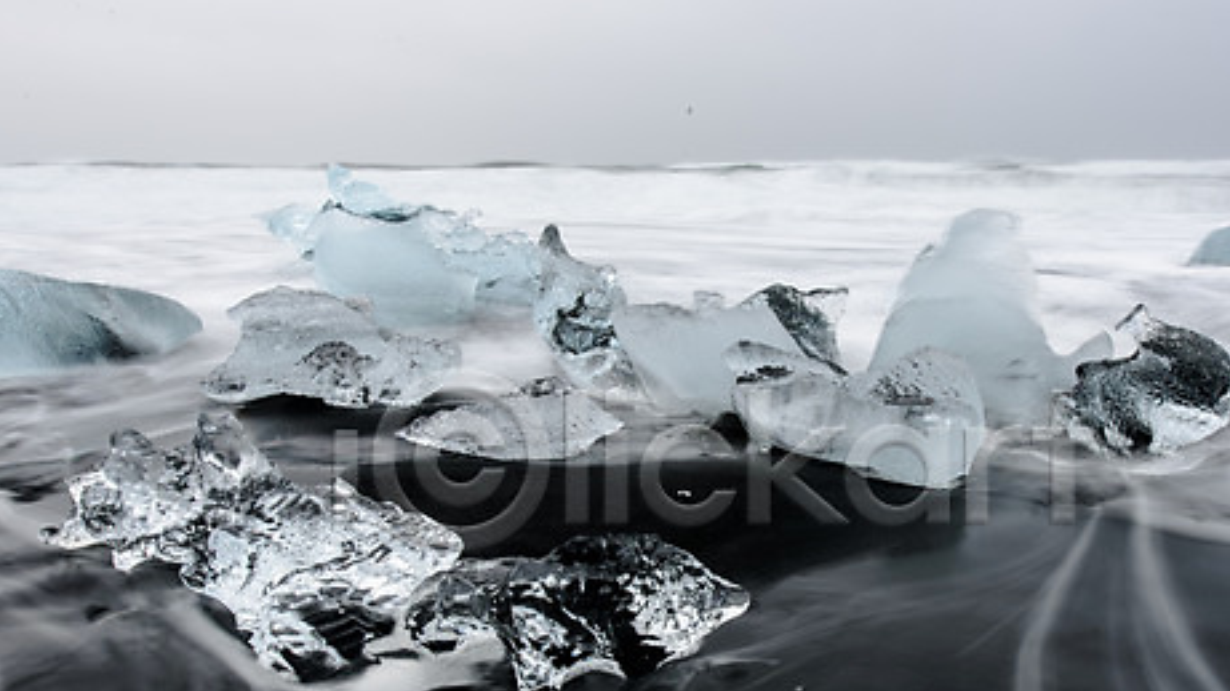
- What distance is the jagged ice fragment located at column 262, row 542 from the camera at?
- 1.68 metres
